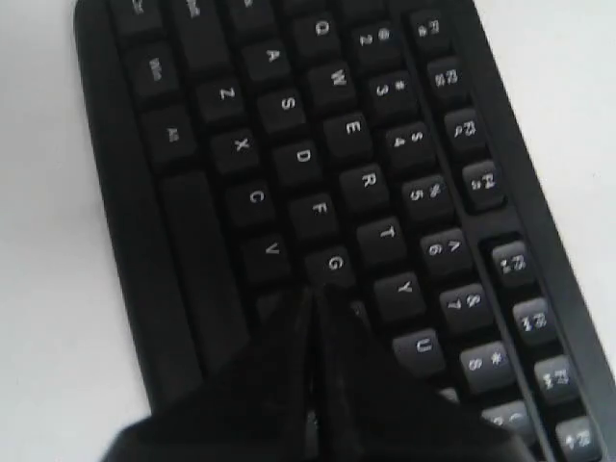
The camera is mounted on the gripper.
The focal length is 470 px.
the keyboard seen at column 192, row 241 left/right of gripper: Left.
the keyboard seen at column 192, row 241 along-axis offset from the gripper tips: 0.04 m.
